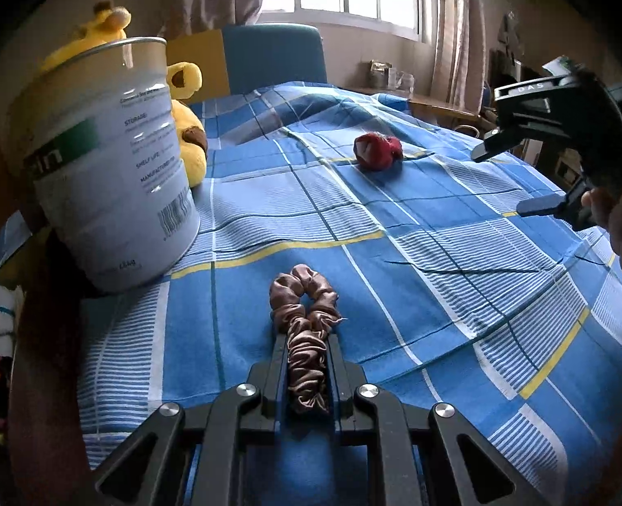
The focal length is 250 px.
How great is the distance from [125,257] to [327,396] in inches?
5.91

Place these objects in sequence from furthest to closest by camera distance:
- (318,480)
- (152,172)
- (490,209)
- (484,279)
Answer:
(490,209)
(484,279)
(152,172)
(318,480)

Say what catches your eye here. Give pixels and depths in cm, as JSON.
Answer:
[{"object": "blue plaid bedspread", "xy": [450, 253], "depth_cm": 17.7}, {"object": "brown satin scrunchie", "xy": [305, 318], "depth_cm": 11.9}, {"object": "white tin", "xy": [107, 167], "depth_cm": 10.0}]

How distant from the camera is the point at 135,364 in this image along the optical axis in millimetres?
104

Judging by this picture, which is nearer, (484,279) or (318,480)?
(318,480)

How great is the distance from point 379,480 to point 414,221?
0.667 feet

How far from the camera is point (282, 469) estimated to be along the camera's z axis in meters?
0.073

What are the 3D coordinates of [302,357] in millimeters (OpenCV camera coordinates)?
(-4, 44, 99)

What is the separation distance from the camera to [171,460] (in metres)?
0.040

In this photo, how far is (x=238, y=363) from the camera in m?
0.111

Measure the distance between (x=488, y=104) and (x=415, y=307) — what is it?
1.925 meters

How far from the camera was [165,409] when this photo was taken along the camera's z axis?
0.056 metres

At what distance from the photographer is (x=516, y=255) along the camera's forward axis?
6.98 inches

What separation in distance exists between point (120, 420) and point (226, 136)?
551 mm

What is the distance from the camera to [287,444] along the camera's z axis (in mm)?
82

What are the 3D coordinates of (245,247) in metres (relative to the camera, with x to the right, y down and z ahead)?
(-0.048, -0.004, 0.180)

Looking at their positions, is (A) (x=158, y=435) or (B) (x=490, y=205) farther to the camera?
(B) (x=490, y=205)

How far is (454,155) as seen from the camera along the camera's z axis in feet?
1.201
